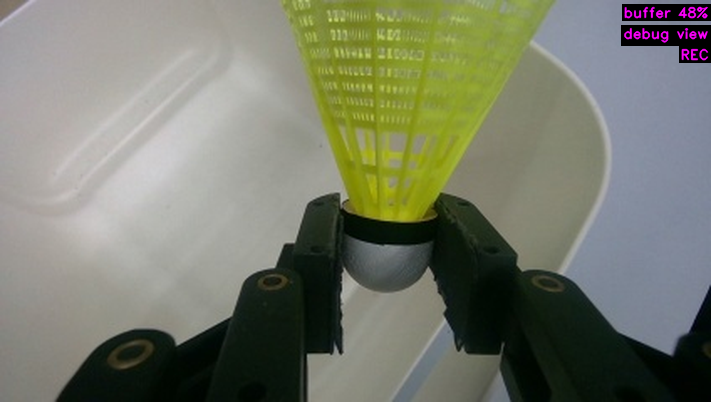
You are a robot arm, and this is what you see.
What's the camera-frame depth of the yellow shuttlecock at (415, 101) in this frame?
6.7cm

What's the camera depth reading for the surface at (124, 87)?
24.5cm

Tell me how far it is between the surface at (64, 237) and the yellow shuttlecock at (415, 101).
25.8cm

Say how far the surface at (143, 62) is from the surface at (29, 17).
6.4cm

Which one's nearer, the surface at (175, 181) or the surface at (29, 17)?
the surface at (29, 17)

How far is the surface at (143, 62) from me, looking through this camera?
24.5cm

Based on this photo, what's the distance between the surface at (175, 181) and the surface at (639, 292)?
32.5cm

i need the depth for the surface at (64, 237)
22.9cm

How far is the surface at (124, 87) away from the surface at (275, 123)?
10.3cm

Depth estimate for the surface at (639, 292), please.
24.5cm

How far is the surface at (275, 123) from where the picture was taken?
26.0cm

